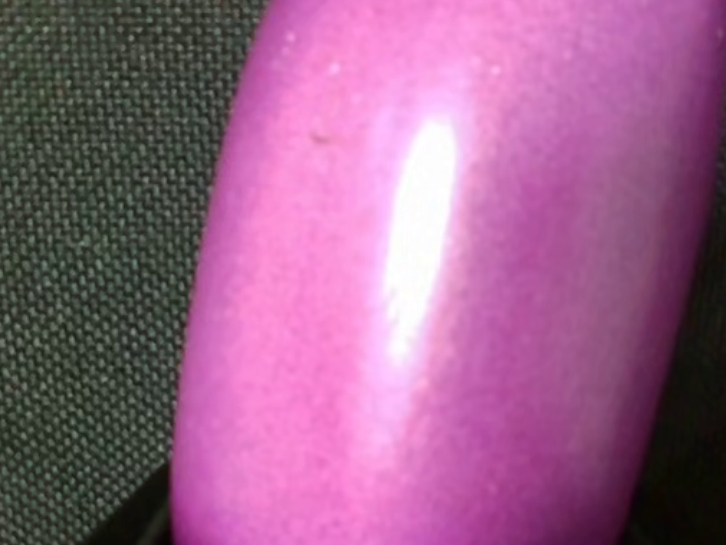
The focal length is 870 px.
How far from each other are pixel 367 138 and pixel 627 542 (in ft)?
0.153

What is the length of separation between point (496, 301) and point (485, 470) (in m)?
0.014

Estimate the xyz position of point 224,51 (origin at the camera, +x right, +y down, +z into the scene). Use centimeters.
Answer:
(-2.1, -3.3, 13.1)

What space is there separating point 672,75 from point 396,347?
32 mm

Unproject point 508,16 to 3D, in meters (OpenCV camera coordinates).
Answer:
(0.011, -0.020, 0.070)

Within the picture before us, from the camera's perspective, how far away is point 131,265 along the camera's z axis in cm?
13.9

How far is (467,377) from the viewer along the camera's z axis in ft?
0.235

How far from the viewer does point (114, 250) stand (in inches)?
5.43

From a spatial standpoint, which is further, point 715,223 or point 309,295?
point 715,223

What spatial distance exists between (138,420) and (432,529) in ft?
0.277

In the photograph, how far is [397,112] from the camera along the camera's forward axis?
0.235 feet

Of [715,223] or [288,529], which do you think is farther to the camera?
[715,223]

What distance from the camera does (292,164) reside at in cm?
7.6

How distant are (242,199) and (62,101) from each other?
6.5 cm

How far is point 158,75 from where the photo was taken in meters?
0.132

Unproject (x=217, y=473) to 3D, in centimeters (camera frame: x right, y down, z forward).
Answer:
(-1.3, 1.8, 8.0)

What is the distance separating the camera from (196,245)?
5.44 inches

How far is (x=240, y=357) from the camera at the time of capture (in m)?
0.078

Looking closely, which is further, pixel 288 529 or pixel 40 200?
pixel 40 200

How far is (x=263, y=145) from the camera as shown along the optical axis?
7.8 centimetres
